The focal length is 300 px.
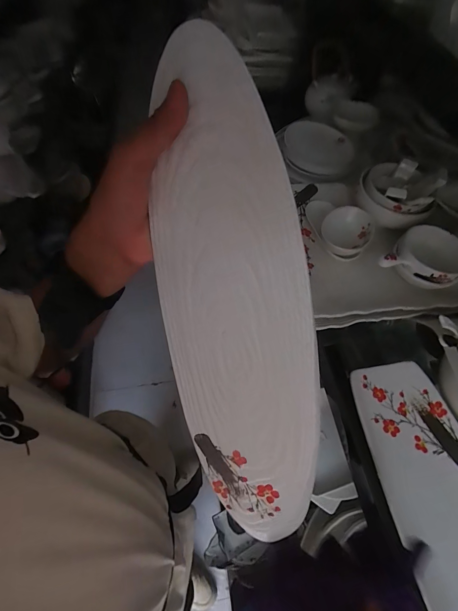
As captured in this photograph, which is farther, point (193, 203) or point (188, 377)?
point (188, 377)

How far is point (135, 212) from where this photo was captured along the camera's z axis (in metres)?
0.223

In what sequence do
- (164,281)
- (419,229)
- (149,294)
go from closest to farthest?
(164,281) → (419,229) → (149,294)

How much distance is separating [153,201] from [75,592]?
0.278 meters

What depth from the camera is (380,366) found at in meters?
0.491

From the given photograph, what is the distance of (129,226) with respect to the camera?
8.84 inches

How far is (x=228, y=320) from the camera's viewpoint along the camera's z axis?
236mm

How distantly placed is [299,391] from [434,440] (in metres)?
0.345

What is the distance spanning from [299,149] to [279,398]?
689mm

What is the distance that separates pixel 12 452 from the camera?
0.203m

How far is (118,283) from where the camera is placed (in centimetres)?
26.9

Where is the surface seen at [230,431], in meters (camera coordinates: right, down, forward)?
(0.001, 0.117, 0.276)

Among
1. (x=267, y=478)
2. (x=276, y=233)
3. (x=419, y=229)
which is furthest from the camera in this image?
(x=419, y=229)

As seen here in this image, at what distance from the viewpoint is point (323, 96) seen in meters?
0.859

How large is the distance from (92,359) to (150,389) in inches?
12.82

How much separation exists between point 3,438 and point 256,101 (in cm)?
27.0

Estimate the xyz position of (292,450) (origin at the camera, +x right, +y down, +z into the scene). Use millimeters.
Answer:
(54, 123, 254)

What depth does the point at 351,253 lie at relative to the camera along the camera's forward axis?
560 mm

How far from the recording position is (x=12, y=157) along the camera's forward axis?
1.133m

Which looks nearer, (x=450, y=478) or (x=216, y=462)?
(x=216, y=462)

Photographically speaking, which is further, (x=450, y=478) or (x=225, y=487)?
(x=450, y=478)

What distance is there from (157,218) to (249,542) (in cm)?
113.8

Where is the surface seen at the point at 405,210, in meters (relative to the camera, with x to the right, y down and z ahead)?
(0.329, -0.176, 0.555)
